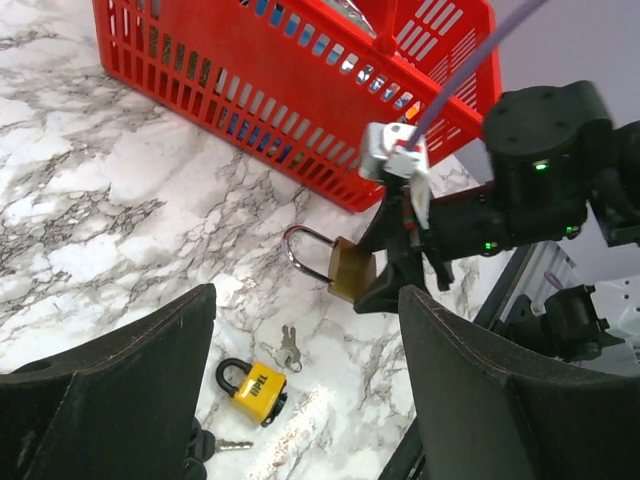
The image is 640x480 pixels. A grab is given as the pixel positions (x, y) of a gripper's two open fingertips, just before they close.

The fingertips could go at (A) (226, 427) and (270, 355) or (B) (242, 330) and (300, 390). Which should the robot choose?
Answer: A

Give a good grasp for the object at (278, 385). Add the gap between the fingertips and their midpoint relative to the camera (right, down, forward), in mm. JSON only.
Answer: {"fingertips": [[226, 415], [268, 361]], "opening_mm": 66, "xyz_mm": [-72, 139, 380]}

